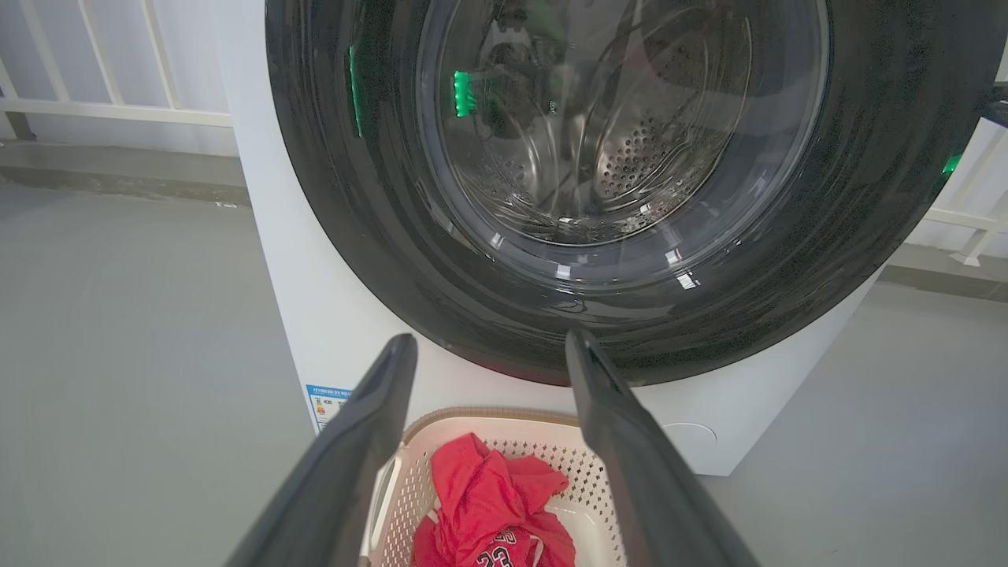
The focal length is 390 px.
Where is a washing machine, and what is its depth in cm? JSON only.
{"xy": [646, 172], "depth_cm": 34.0}
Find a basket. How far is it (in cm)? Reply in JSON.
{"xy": [540, 434], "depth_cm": 46.3}
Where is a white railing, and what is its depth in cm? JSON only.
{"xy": [64, 107], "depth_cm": 108.6}
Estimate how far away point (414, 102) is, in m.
0.28
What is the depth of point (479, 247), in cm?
35.0
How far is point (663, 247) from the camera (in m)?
0.37
